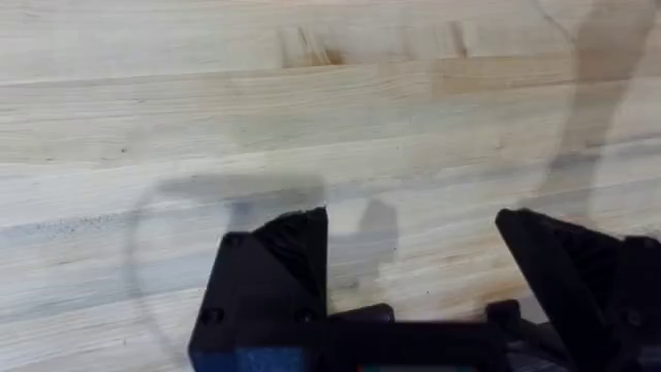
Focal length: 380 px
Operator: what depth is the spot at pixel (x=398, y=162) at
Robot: 45.9 cm.
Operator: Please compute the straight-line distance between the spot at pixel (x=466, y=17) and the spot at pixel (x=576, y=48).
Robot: 17.2 cm.
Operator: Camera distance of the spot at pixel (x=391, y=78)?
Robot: 45.8 cm.
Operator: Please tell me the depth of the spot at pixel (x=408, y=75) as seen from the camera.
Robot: 46.3 cm.
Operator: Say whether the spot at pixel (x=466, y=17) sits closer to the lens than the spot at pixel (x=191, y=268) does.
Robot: No.
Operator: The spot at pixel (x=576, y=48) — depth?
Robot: 51.8 cm.
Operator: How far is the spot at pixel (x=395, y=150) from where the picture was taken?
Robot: 45.8 cm.
